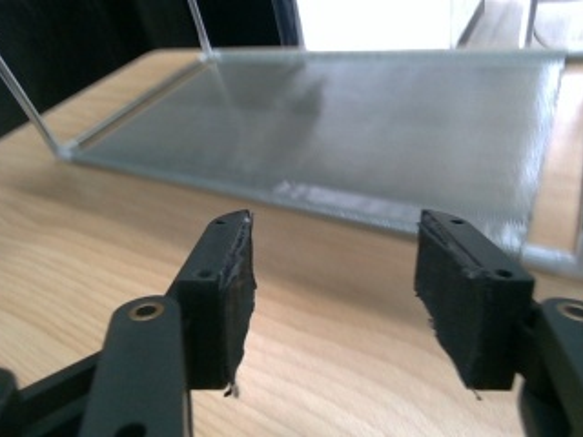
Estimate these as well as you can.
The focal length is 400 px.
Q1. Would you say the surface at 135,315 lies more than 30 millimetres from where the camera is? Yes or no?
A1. yes

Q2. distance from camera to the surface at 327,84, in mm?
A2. roughly 424 millimetres

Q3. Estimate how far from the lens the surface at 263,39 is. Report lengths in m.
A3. roughly 1.58 metres

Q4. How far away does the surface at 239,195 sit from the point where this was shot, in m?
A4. roughly 0.31 metres

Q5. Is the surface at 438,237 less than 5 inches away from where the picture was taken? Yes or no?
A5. yes

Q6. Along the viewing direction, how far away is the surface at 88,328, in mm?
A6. roughly 247 millimetres

